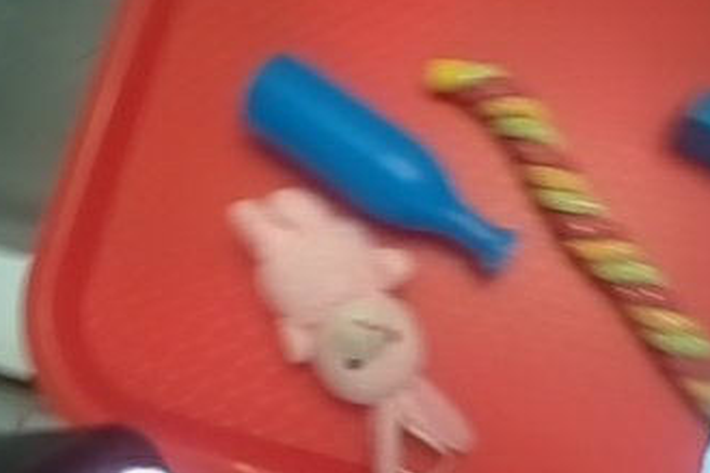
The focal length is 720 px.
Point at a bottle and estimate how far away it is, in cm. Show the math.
Pixel: (365, 156)
Edge pixels: (250, 79), (509, 260)
Span in pixels = √((509 − 250)² + (260 − 79)²) = 316 px
Physical span ≈ 10.9 cm
Depth = focal length × physical span ÷ span in pixels = 720 × 10.9 ÷ 316 = 24.8 cm
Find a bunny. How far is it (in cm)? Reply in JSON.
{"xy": [352, 325], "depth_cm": 22.5}
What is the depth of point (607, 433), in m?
0.250
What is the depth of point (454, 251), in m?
0.263
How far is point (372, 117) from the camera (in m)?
0.245
